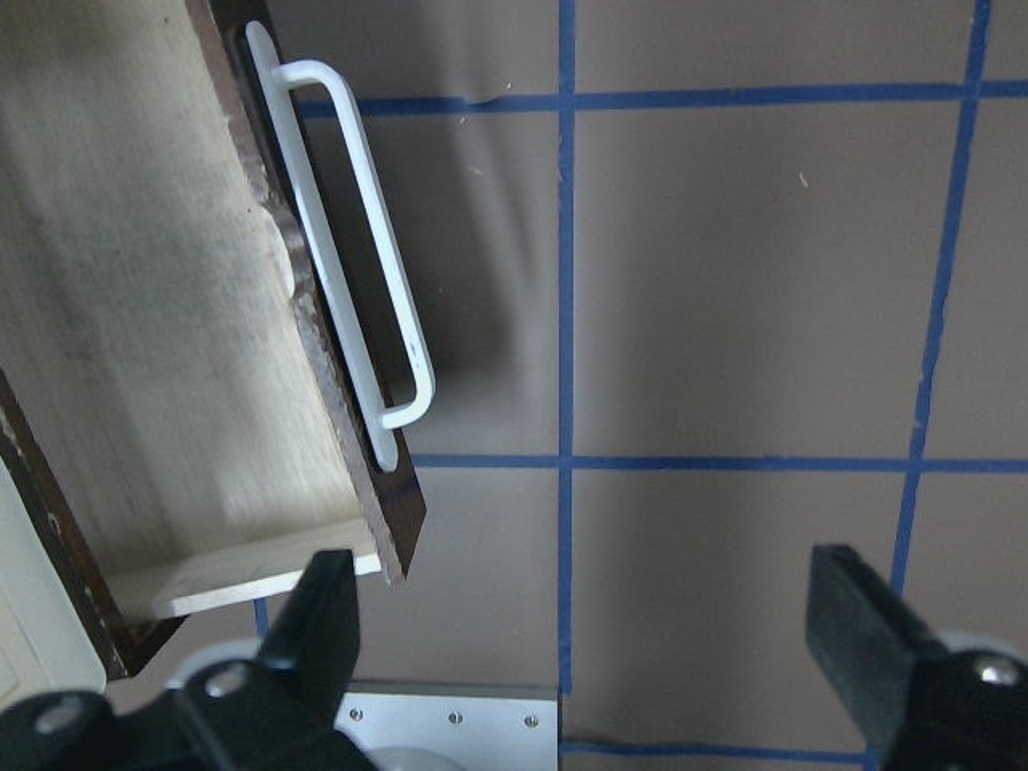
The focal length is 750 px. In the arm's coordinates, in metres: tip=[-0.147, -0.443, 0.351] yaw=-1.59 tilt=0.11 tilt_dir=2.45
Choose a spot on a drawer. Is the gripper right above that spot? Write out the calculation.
Drawer: at (161, 320)
Spot straight below the gripper: (591, 290)
Gap right in the image ≈ -0.219 m
Gap up in the image ≈ 0.007 m, ignoring height (the point only appears below the landing spot because of the viewpoint)
Image right, in the arm's axes = (cos(yaw), sin(yaw)) = (cos(-1.59), sin(-1.59)) = (-0.019, -1.000)
Image up, in the arm's axes = (-sin(yaw), cos(yaw)) = (1.000, -0.019)
Move = gap right × image right + gap up × image up = -0.219 × (-0.019, -1.000) + 0.007 × (1.000, -0.019) = (0.011, 0.219) m
Target = tip + move = (-0.147, -0.443) + (0.011, 0.219) = (-0.136, -0.224) m
Distance to move = √(0.011² + 0.219²) = 0.219 m
Lined up (within 0.02 m)? 0.219 ≥ 0.02, so no
